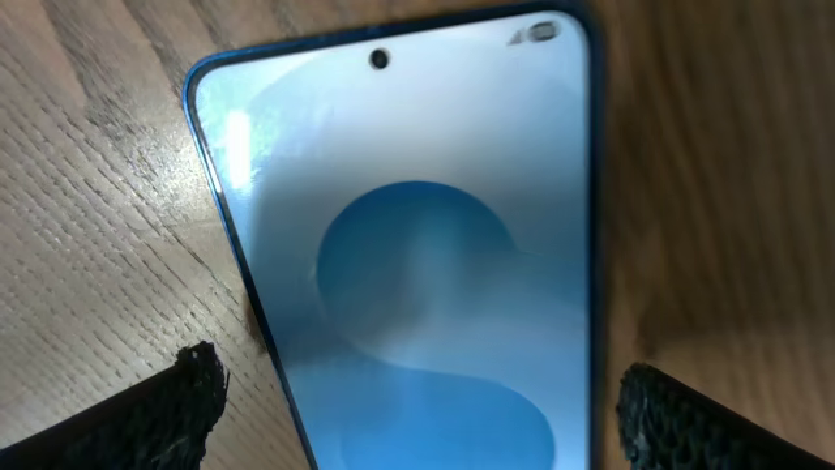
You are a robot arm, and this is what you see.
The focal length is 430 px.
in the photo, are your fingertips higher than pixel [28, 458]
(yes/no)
yes

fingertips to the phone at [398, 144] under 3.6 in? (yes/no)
yes

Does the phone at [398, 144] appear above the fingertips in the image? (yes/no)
yes

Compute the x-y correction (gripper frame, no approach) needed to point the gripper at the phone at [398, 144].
left: 0.1 in / up: 2.0 in

